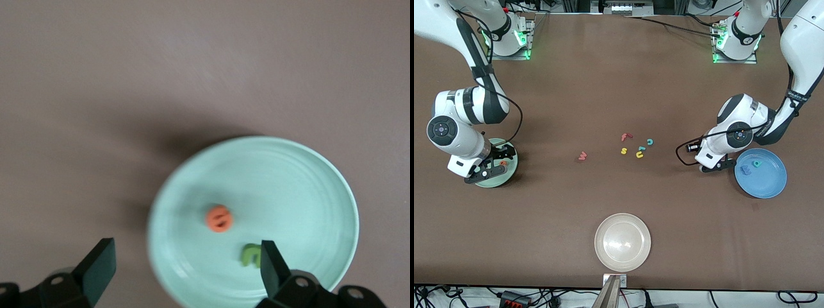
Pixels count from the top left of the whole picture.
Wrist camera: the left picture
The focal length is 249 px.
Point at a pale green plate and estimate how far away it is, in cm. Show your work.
Pixel: (307, 180)
Edges: (148, 222), (359, 222)
Apparent size = 359 - 148 = 211 px
Physical size ~ 19.8 cm
Depth = focal length * physical size / apparent size = 249 * 19.8 / 211 = 23.4 cm
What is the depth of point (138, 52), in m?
0.222
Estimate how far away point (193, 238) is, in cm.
25.7
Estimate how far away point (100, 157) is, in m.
0.242
